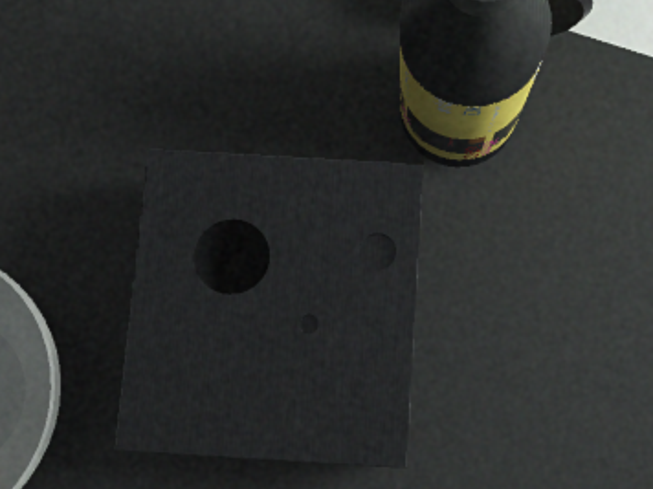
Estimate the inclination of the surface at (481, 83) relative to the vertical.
26 deg
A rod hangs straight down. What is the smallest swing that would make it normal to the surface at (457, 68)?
62 deg
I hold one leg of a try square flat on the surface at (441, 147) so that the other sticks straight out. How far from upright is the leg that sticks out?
90 deg
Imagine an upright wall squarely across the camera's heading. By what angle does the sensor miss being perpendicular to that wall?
11 deg
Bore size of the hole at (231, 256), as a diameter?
3 centimeters
